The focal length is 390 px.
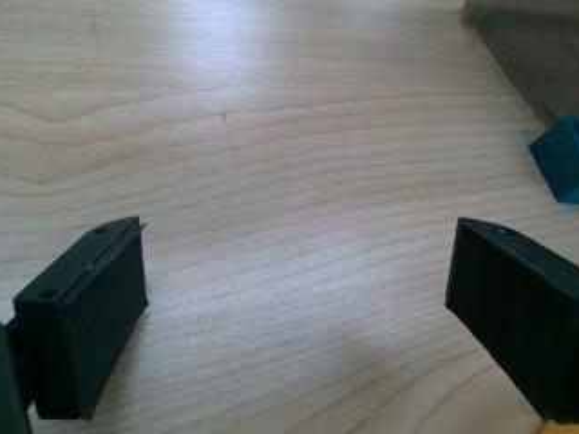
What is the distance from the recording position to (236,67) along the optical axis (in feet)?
0.527

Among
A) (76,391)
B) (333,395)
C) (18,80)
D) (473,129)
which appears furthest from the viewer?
(473,129)

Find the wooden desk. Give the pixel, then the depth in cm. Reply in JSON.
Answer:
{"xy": [241, 136], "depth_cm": 14.2}

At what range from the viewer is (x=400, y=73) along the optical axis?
19.1 cm

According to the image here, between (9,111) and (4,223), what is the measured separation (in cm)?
4.3

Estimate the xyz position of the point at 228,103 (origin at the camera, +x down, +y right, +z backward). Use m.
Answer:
(-0.043, -0.023, -0.149)

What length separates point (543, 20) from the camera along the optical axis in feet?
0.849

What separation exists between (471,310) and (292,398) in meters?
0.049

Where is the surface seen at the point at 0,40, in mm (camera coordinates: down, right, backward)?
(-64, -105, -134)

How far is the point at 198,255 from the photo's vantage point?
0.371 ft

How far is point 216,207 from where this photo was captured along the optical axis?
0.123m

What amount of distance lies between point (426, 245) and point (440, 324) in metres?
0.028

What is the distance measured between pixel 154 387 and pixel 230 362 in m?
0.019

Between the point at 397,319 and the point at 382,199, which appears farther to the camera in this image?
the point at 382,199

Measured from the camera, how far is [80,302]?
60mm

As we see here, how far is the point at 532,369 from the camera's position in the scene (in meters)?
0.067

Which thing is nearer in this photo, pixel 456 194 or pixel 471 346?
pixel 471 346

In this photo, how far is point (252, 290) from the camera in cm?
11.2
